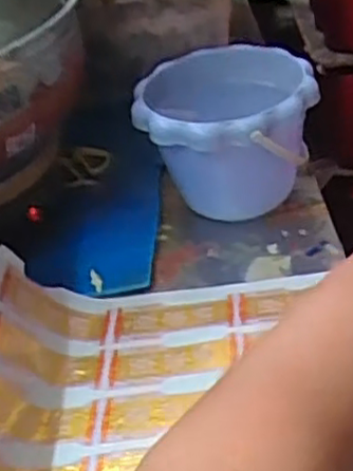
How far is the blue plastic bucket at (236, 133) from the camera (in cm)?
67.4
